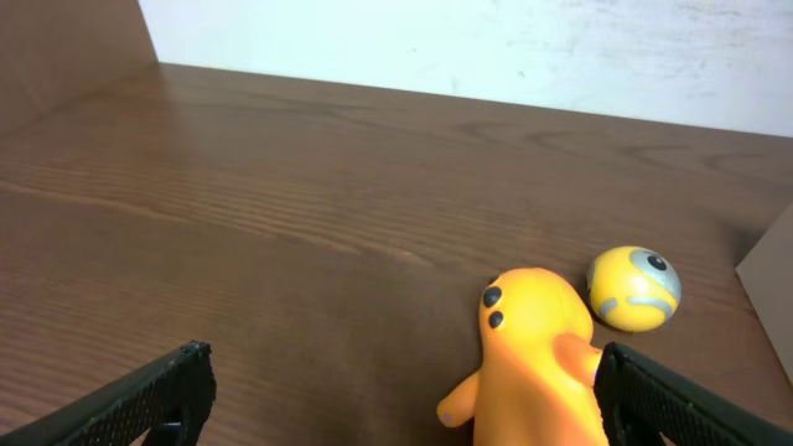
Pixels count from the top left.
**Question:** So in this frame, is the gripper off to the left or the right of the orange toy?
**Answer:** left

**Question:** The ball right or left of gripper?
**Answer:** right

